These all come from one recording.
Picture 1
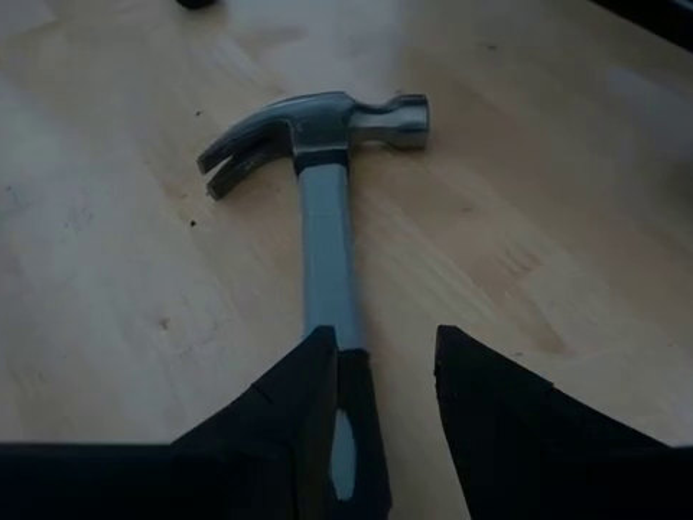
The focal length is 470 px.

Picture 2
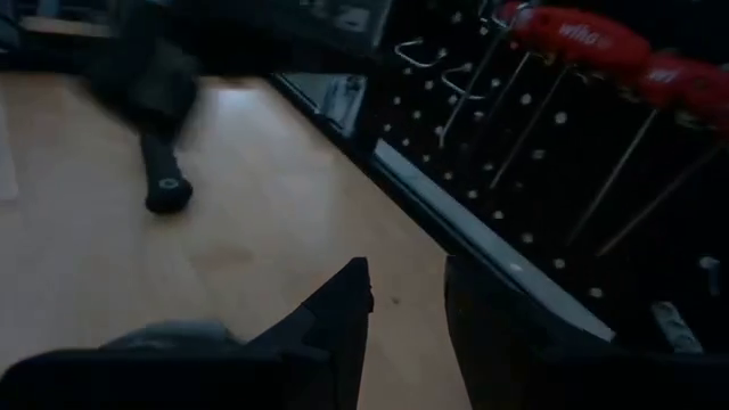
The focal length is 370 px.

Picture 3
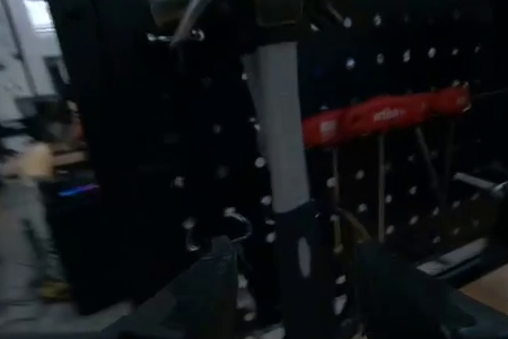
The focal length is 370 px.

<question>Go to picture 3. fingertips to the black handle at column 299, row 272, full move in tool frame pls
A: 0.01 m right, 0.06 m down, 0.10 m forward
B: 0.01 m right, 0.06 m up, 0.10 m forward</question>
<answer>A</answer>
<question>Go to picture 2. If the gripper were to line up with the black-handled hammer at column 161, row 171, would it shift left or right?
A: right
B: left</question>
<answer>B</answer>
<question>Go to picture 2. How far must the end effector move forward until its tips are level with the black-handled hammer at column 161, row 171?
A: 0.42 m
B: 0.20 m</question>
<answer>B</answer>
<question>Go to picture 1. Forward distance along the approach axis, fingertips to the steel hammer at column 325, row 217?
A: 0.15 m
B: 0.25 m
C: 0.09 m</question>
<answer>C</answer>
